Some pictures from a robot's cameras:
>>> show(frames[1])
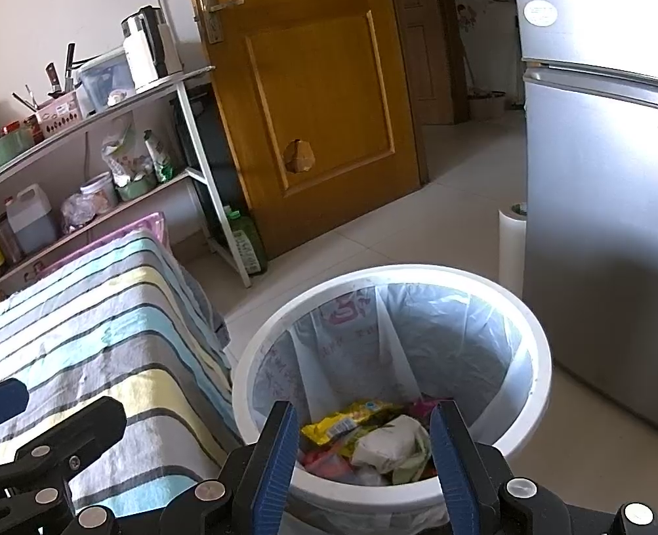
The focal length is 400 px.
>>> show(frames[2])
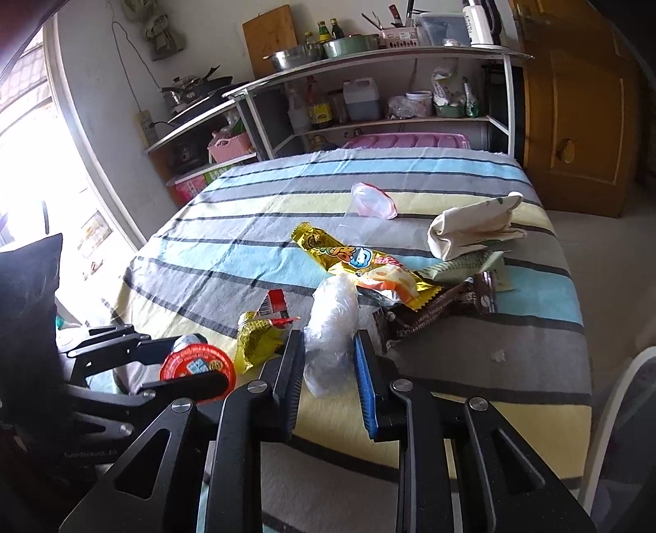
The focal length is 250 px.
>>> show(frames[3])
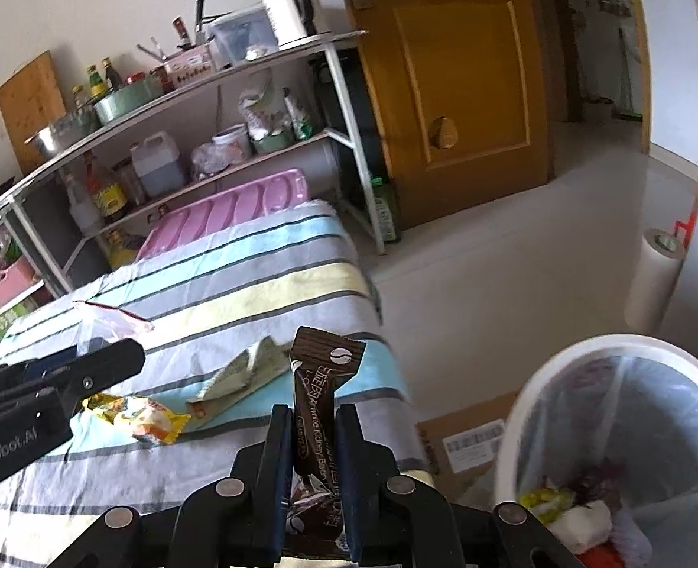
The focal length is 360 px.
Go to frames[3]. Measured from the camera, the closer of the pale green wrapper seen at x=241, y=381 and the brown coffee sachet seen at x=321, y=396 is the brown coffee sachet.
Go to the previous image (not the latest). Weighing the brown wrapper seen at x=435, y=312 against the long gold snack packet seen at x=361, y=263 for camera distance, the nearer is the brown wrapper.
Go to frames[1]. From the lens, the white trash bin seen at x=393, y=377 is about 17.0 in away.
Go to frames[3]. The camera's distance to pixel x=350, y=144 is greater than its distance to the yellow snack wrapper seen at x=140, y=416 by 32.7 in.
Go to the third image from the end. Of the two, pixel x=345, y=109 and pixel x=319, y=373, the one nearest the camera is pixel x=319, y=373.
